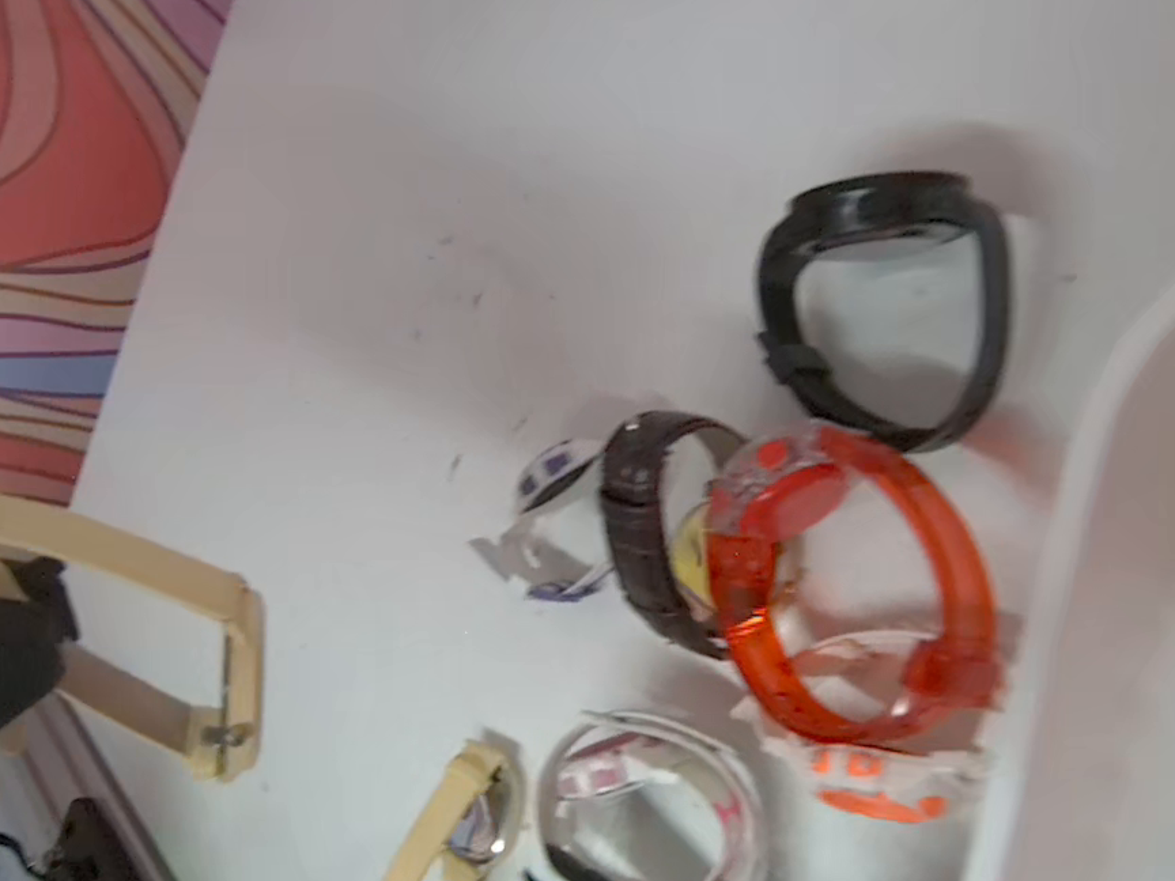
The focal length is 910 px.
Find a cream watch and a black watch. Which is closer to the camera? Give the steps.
Cream watch: pixel (461, 831), depth ~ 33.0 cm
Black watch: pixel (906, 201), depth ~ 22.1 cm
Compare the depths: 22.1 < 33.0
Answer: black watch
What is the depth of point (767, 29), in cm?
30.0
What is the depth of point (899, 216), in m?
0.223
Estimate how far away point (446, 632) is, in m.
0.352
